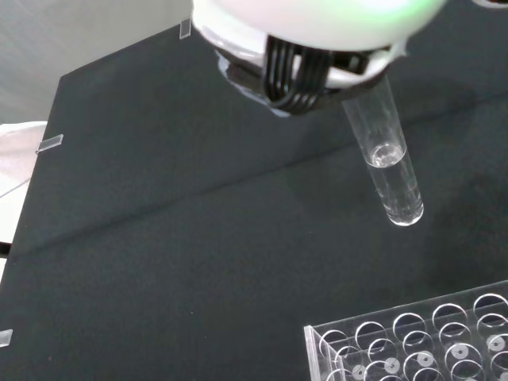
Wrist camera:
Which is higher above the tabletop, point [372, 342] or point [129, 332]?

point [372, 342]

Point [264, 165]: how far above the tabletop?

0.0 in

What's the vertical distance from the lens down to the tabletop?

14.8 in

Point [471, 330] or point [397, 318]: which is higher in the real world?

point [397, 318]

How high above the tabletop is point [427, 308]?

2.3 in

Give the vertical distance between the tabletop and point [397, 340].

1.0 in

